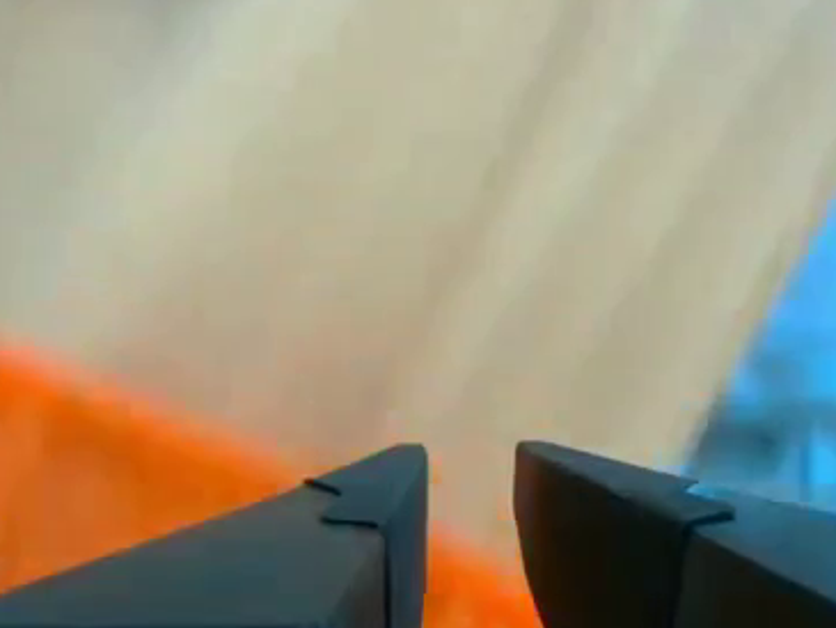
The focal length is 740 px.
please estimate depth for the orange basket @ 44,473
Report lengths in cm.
22.3 centimetres

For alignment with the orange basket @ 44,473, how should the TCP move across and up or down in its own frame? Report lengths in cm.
left 11.6 centimetres, down 5.5 centimetres

